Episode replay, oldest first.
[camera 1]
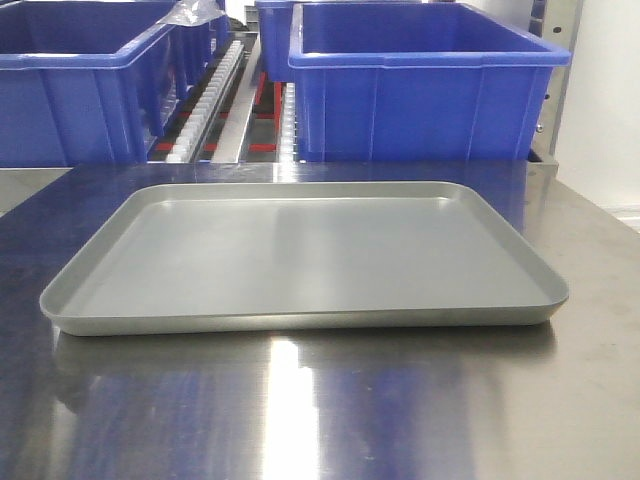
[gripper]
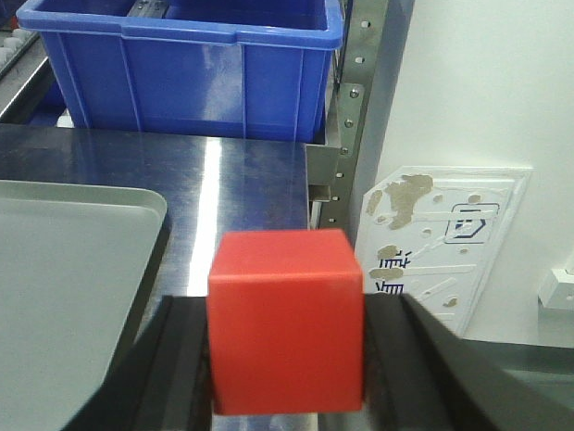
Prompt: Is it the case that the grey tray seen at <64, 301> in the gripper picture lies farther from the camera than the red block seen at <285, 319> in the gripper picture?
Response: Yes

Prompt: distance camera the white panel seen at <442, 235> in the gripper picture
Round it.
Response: Its depth is about 37 inches.

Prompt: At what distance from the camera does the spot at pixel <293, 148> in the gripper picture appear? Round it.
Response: Estimated at 22 inches.

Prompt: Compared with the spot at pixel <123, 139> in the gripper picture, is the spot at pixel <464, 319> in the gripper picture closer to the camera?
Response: No

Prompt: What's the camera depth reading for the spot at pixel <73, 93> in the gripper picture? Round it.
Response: About 22 inches.

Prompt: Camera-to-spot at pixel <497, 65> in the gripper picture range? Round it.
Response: 30 inches.

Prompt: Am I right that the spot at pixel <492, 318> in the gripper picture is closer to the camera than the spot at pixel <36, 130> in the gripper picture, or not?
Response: No

